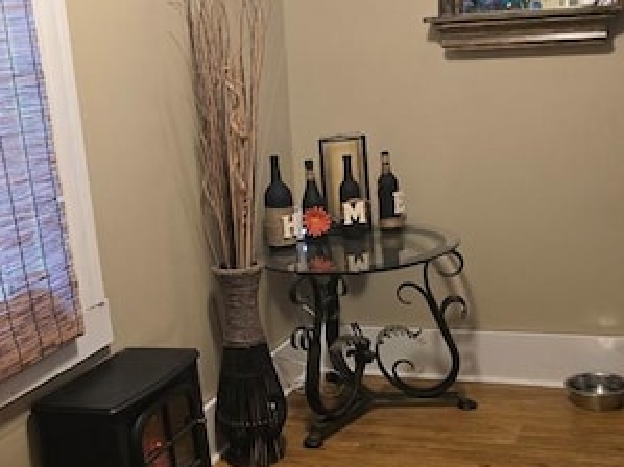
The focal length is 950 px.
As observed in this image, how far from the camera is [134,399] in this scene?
7.23 feet

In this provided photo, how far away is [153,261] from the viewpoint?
8.99 feet

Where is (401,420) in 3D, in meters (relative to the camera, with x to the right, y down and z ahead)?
(0.31, 0.65, 3.30)

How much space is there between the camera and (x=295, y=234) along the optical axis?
10.6 ft

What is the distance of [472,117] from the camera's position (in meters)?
3.44

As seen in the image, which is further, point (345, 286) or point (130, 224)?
point (345, 286)

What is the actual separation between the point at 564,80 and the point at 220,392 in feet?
5.16

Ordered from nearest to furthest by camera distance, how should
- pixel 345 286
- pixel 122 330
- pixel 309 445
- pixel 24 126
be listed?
pixel 24 126
pixel 122 330
pixel 309 445
pixel 345 286

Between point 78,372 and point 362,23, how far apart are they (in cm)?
176

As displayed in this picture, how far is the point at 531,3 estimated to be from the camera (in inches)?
127

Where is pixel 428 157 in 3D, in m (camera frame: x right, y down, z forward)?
(0.43, -0.28, 3.53)

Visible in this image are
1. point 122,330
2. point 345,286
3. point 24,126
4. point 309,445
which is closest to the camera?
point 24,126

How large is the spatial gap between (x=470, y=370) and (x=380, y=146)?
91cm

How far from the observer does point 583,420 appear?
322 cm

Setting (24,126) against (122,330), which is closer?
(24,126)

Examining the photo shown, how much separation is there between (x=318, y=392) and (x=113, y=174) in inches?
44.4

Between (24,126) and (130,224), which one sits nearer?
(24,126)

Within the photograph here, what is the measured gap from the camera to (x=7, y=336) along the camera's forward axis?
2.11 metres

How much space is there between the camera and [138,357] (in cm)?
251

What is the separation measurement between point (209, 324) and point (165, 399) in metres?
0.74

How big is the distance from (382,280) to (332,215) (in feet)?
1.28

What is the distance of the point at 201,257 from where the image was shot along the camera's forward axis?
3011 mm

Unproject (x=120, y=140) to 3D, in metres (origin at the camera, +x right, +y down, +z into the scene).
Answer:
(-0.52, -0.25, 2.59)
